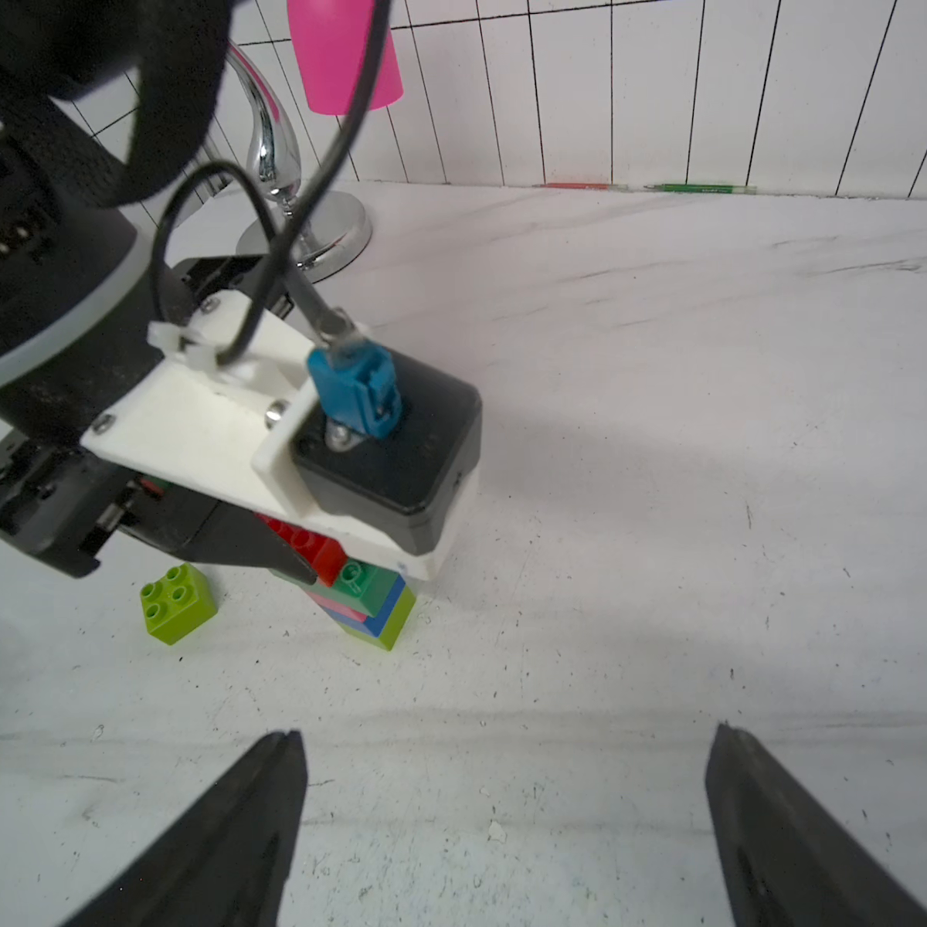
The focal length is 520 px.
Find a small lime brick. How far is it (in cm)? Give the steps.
Pixel: (176, 596)
Endpoints: (160, 578), (193, 629)
Apparent size = √((193 − 160)² + (629 − 578)²) = 61 px
Real size ≈ 3.6 cm
Depth = focal length × real size / apparent size = 520 × 3.6 / 61 = 30.7 cm
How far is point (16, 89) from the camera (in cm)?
10.9
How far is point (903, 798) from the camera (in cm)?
21.1
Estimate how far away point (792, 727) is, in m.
0.232
